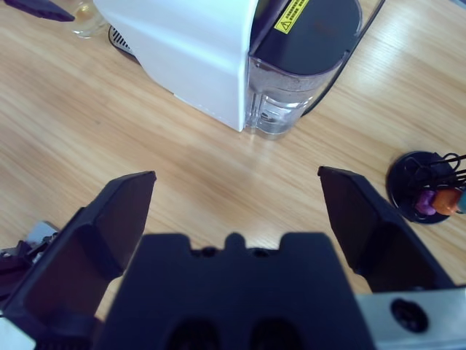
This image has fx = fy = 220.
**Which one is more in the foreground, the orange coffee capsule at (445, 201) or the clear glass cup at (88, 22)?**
The orange coffee capsule.

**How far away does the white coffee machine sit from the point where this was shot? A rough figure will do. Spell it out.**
Seven inches.

